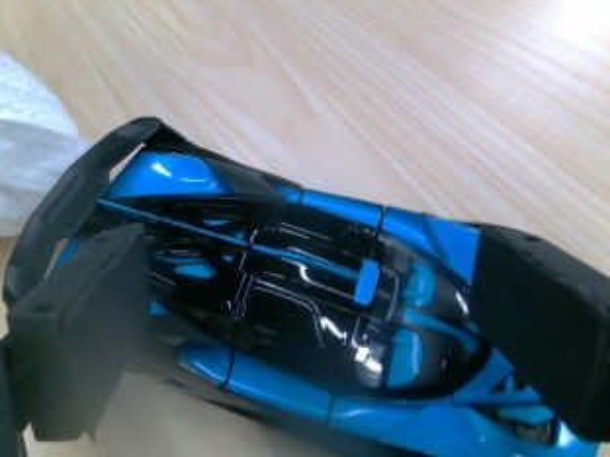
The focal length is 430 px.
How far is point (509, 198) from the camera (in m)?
0.148
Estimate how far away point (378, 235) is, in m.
0.108
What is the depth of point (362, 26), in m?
0.211
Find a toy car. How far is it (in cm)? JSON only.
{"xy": [311, 329], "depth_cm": 9.9}
